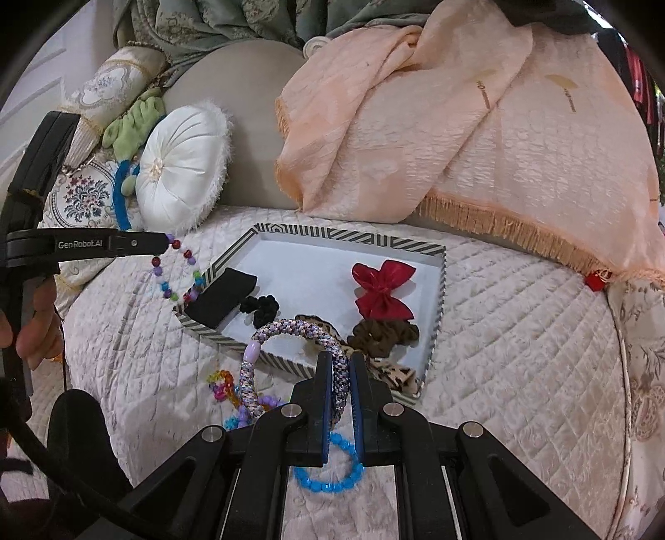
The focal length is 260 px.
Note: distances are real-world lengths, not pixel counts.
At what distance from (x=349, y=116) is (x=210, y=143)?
12.87 inches

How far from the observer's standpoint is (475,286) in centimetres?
31.8

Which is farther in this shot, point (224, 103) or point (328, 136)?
point (224, 103)

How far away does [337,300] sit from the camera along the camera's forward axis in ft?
1.07

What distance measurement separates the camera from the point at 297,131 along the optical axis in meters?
0.41

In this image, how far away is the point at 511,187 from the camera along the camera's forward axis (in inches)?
11.91

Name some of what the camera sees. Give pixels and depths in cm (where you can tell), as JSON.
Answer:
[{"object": "quilted bed cover", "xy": [519, 332], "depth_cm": 25.5}, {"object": "striped tray", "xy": [348, 240], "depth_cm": 38.9}, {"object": "lilac braided bracelet", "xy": [291, 328]}]

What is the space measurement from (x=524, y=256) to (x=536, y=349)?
0.657ft

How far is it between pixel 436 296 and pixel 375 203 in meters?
0.21

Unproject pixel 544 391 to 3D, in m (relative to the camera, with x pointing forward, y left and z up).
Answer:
(0.194, -0.229, -0.106)

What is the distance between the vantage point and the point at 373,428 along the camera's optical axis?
2.72 inches

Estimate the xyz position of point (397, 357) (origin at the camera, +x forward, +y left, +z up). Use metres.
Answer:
(0.259, -0.067, -0.066)

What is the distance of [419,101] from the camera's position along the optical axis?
1.028 ft

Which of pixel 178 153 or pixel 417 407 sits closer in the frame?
pixel 417 407

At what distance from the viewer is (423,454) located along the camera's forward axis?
0.173ft

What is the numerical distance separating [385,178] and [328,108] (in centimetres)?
16.8

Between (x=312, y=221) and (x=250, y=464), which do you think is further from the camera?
(x=312, y=221)

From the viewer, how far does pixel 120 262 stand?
528mm
